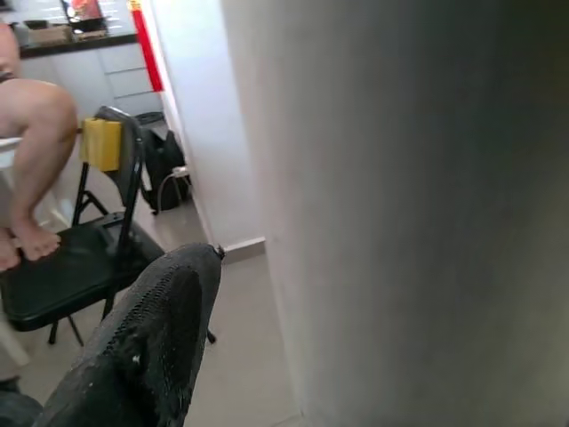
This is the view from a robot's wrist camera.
Measure how far the point at <100, 344> and the leg at <43, 147> are from each other. A rough figure will do.
As the crow flies, the point at <100, 344> to the leg at <43, 147> is 109 centimeters.
Please report the distance between the lens and the point at <176, 368>. A rough figure will do.
From the viewpoint of this photo, the point at <176, 368> is 7 centimeters away.
Looking at this photo, what's the depth of the leg at <43, 147>? A rough figure will do.
The camera is separated from the leg at <43, 147> by 94 centimeters.
Work out how far the point at <68, 157> is from the camera's viewpoint. A rough figure will do.
The estimated depth of the point at <68, 157> from the camera is 101 centimeters.
what depth is the point at <164, 278> at
A rough figure will do.
The point at <164, 278> is at a depth of 8 centimeters.
What's the distance to the point at <156, 317> from the camera position? A rough figure will do.
The camera sees the point at <156, 317> at a depth of 7 centimeters.
For this image, is the camera closer to the point at <100, 344> or not, when compared with the point at <126, 120>? Return a boolean.
true
